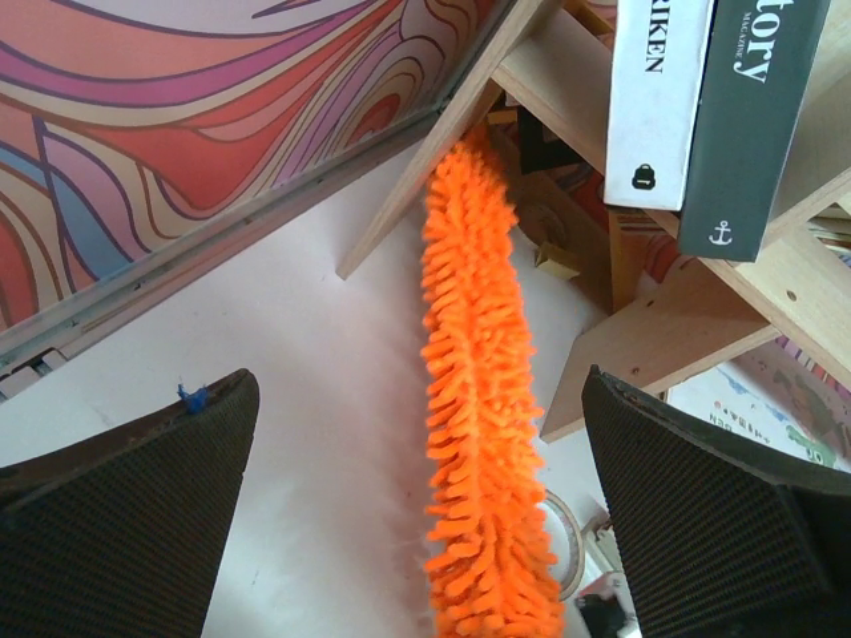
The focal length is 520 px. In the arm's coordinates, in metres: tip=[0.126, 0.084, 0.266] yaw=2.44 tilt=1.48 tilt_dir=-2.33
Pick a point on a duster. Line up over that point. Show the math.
Duster: at (479, 400)
Going straight down, the gripper lands at: (231, 539)
Gap right in the picture ≈ 0.125 m
Gap up in the picture ≈ 0.080 m
Picture right, in the arm's axes = (cos(yaw), sin(yaw)) = (cos(2.44), sin(2.44)) = (-0.764, 0.645)
Picture up, in the arm's axes = (-sin(yaw), cos(yaw)) = (-0.645, -0.764)
Move = gap right × picture right + gap up × picture up = 0.125 × (-0.764, 0.645) + 0.080 × (-0.645, -0.764) = (-0.147, 0.020) m
Goal = tip + move = (0.126, 0.084) + (-0.147, 0.020) = (-0.021, 0.104) m
Distance to move = √((-0.147)² + 0.020²) = 0.148 m
Lined up before moving (within 0.02 m)? 0.148 ≥ 0.02, so no
